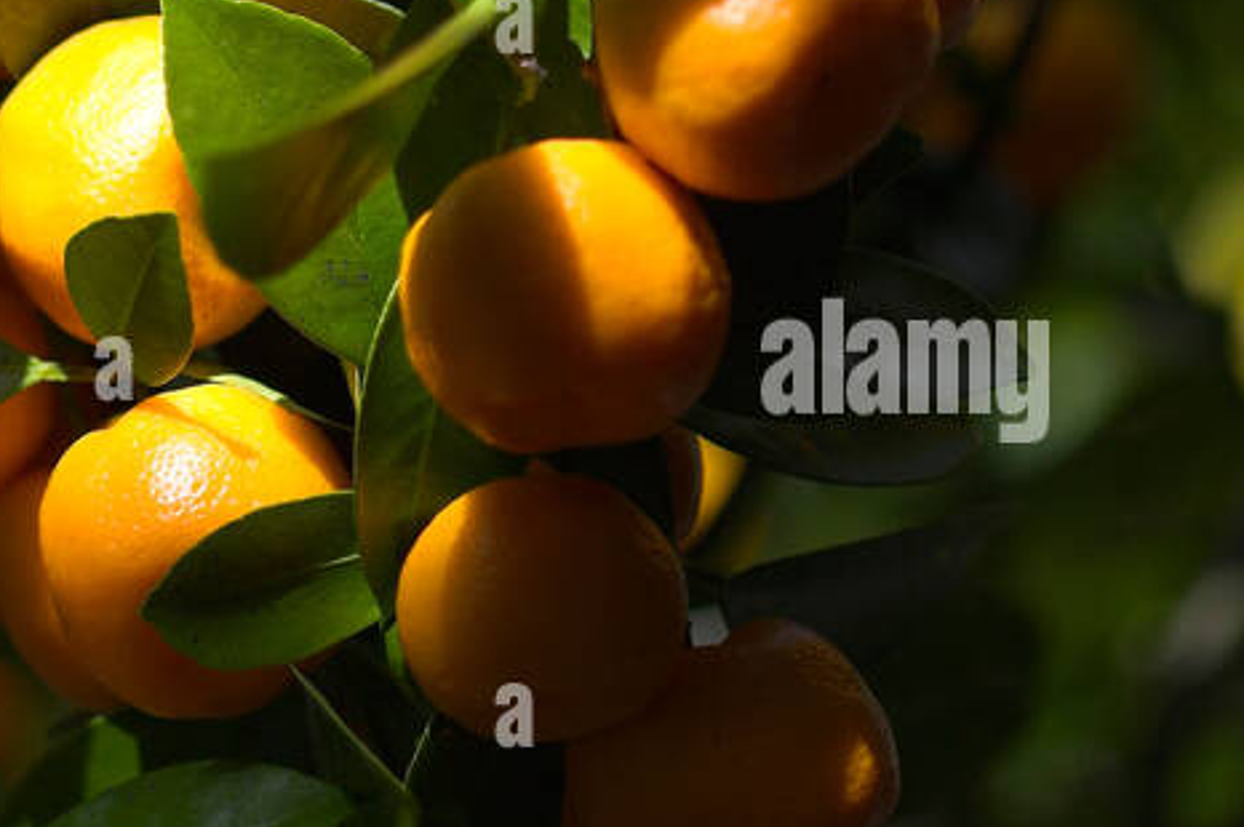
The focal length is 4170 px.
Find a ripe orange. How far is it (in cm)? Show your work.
Pixel: (743, 750)
Edge pixels: (564, 788), (884, 716)
Size in pixels = sqrt((884 - 564)**2 + (788 - 716)**2) = 328 px
Physical size ~ 4.0 cm
Distance = focal length * physical size / size in pixels = 4170 * 4.0 / 328 = 50.9 cm
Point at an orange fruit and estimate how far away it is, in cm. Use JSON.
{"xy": [762, 25], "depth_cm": 45.9}
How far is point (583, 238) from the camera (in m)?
0.467
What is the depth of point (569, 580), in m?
0.482
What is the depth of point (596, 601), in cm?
48.2
